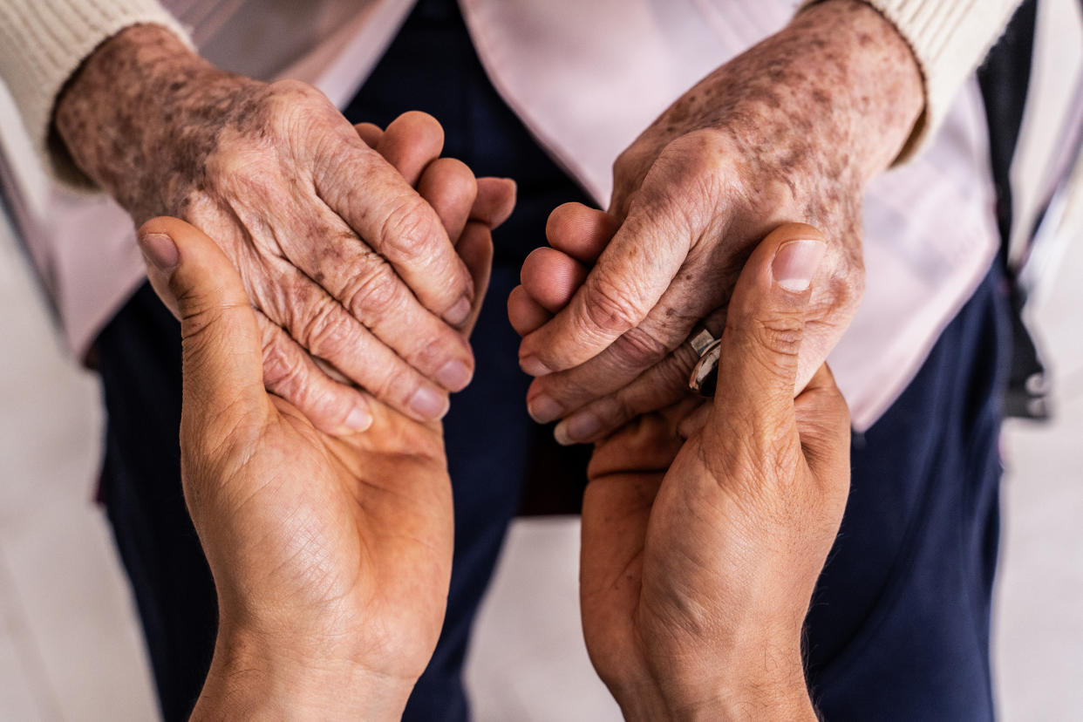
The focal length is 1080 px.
Operator: i need the depth for the silver ring
Robot: Roughly 275 millimetres
